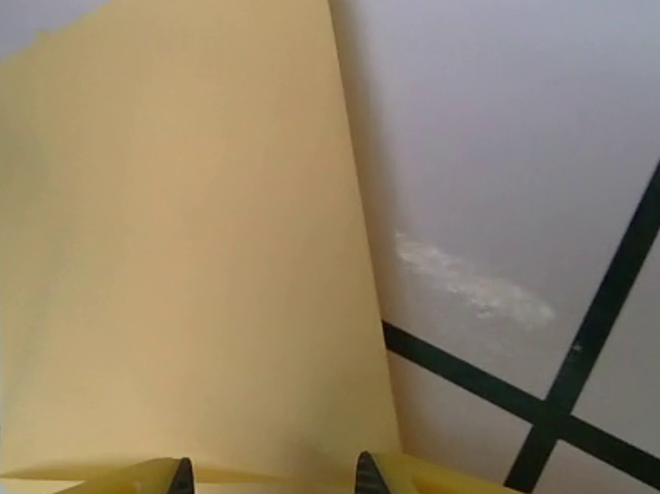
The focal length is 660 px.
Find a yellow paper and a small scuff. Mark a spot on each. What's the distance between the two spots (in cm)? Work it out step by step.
Yellow paper: at (186, 281), depth: about 12.7 cm
Small scuff: at (493, 297), depth: about 10.2 cm
Offset in the image plane: about 5.0 cm
Depth offset = 12.7 - 10.2 = 2.5 cm
Distance = sqrt(offset in the image plane^2 + depth offset^2) = sqrt(5.0^2 + 2.5^2) = 5.6 cm
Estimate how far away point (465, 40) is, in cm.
10.7
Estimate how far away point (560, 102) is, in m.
0.099
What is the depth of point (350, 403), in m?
0.109
